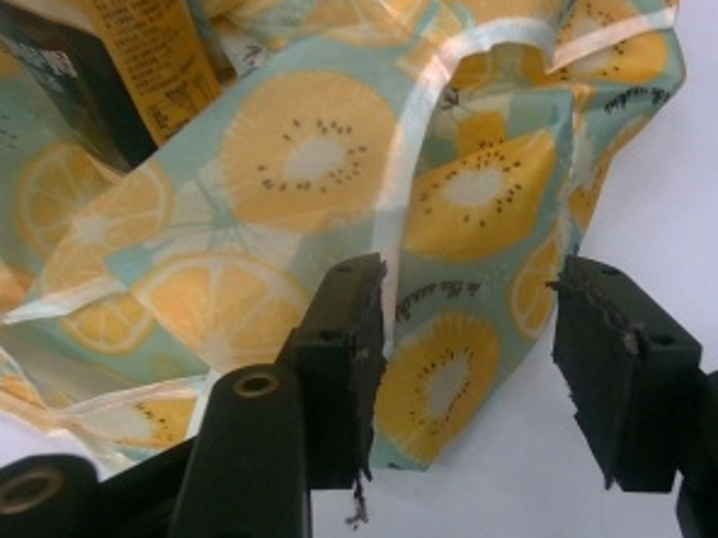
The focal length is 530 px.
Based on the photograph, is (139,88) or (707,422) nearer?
(707,422)

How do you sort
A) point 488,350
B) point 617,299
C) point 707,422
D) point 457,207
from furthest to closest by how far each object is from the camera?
point 488,350 → point 457,207 → point 617,299 → point 707,422

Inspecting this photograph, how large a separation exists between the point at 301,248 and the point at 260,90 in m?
0.045

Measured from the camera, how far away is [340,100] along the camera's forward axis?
13.9 cm

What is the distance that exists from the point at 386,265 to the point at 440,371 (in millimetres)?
42

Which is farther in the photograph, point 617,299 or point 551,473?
point 551,473

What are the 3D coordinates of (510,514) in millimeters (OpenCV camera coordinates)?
(51, 83, 171)

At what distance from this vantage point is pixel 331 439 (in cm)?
7.8

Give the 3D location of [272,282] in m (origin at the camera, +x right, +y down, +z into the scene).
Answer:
(-0.020, 0.003, 0.128)

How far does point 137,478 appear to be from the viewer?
0.067m

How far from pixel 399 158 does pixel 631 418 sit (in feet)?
0.282

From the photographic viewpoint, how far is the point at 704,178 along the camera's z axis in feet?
0.693

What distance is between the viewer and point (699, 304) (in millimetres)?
193

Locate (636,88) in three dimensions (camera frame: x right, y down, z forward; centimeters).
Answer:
(8.6, -5.6, 15.5)

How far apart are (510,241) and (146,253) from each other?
0.309 ft

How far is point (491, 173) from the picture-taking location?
0.139 meters

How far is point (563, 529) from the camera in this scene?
16.9 cm

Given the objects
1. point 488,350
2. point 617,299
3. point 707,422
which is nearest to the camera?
point 707,422

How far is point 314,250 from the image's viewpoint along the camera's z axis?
0.425 feet

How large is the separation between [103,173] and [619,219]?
0.199 m

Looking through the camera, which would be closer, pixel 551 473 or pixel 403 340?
pixel 403 340

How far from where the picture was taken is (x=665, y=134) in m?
0.218

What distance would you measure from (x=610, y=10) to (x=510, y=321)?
11.1 centimetres
